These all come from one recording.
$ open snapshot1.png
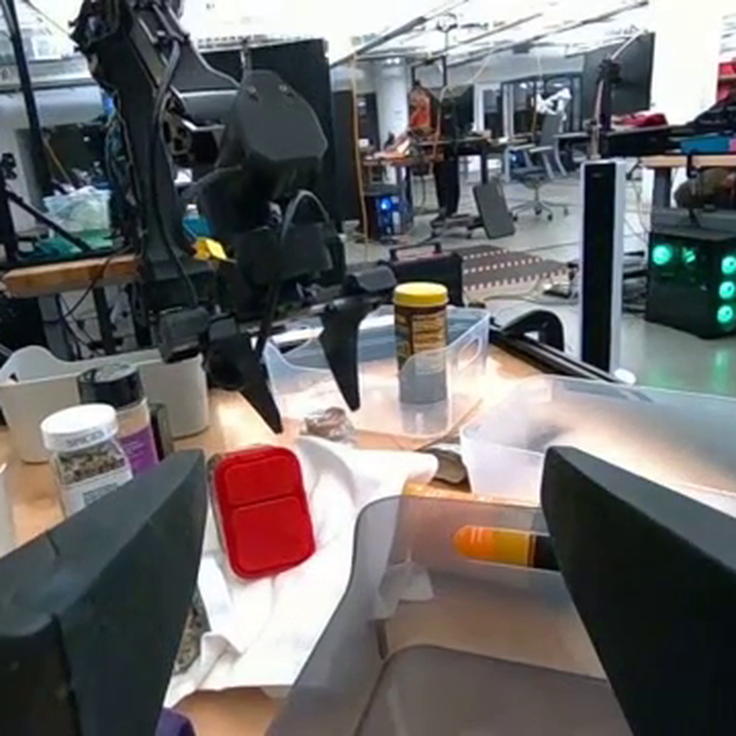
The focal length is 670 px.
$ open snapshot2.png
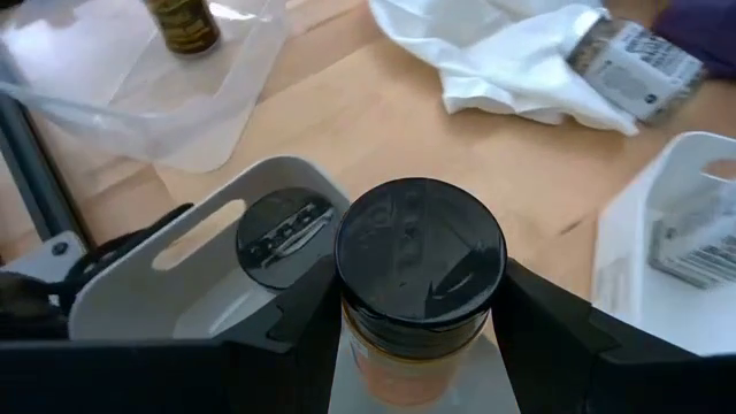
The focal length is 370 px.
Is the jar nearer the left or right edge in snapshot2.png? Right
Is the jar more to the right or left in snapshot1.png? Left
